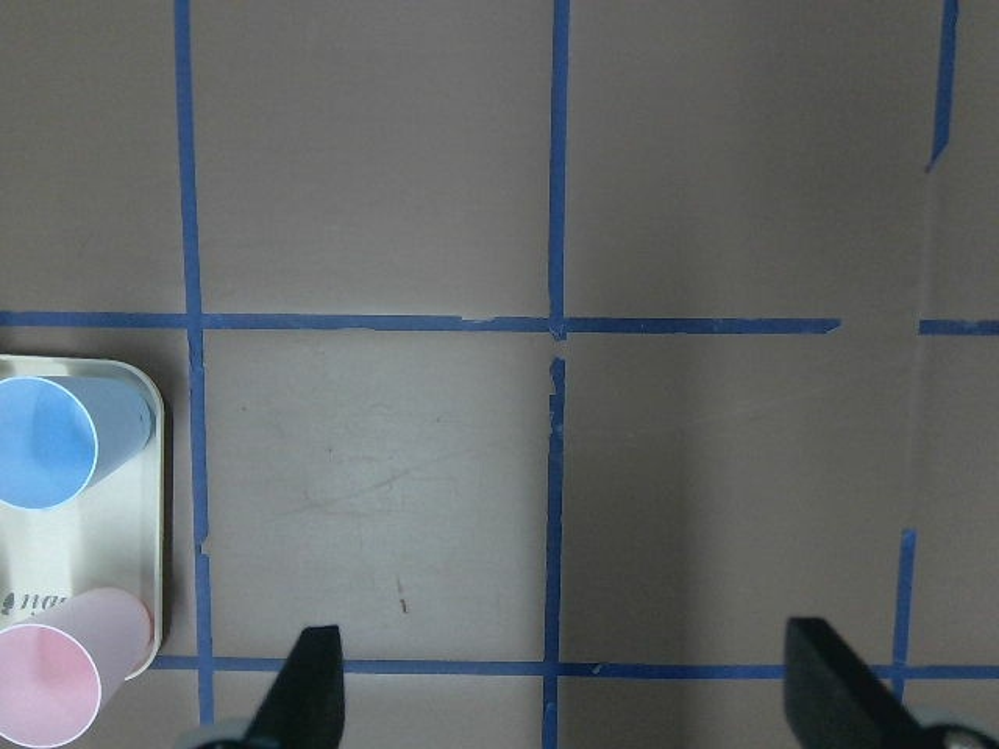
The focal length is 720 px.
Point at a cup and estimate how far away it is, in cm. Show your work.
Pixel: (71, 429)
Edges: (76, 376), (76, 495)
Size in the image = 495 - 376 = 119 px
True size ~ 7.0 cm
Distance from the camera = focal length * true size / size in the image = 720 * 7.0 / 119 = 42.4 cm
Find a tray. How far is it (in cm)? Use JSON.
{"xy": [99, 539], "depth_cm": 49.6}
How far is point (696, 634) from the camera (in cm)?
50.1
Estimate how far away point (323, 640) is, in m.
0.137
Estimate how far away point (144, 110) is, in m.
0.468
